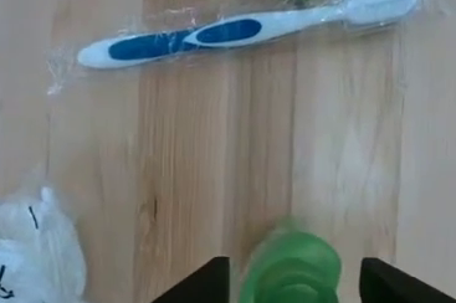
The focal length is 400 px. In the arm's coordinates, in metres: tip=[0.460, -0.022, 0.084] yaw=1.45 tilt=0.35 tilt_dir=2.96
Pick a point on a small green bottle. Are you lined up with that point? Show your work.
Small green bottle: pixel (291, 293)
Spot straight below the gripper: (297, 272)
Offset right in the picture ≈ -0.001 m
Offset up in the picture ≈ -0.005 m
Picture right, in the arm's axes = (cos(yaw), sin(yaw)) = (cos(1.45), sin(1.45)) = (0.121, 0.993)
Picture up, in the arm's axes = (-sin(yaw), cos(yaw)) = (-0.993, 0.121)
Move = offset right · picture right + offset up · picture up = -0.001 · (0.121, 0.993) + (-0.005) · (-0.993, 0.121) = (0.005, -0.002) m
New position = tip + move = (0.460, -0.022) + (0.005, -0.002) = (0.465, -0.024) m
Distance to move = √(0.005² + (-0.002)²) = 0.005 m
Lined up (within 0.02 m)? 0.005 < 0.02, so yes
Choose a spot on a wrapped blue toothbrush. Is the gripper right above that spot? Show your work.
Wrapped blue toothbrush: pixel (246, 27)
Spot straight below the gripper: (297, 272)
Offset right in the picture ≈ -0.014 m
Offset up in the picture ≈ 0.100 m
Picture right, in the arm's axes = (cos(yaw), sin(yaw)) = (cos(1.45), sin(1.45)) = (0.121, 0.993)
Picture up, in the arm's axes = (-sin(yaw), cos(yaw)) = (-0.993, 0.121)
Move = offset right · picture right + offset up · picture up = -0.014 · (0.121, 0.993) + 0.100 · (-0.993, 0.121) = (-0.101, -0.002) m
New position = tip + move = (0.460, -0.022) + (-0.101, -0.002) = (0.359, -0.024) m
Distance to move = √((-0.101)² + (-0.002)²) = 0.101 m
Lined up (within 0.02 m)? 0.101 ≥ 0.02, so no
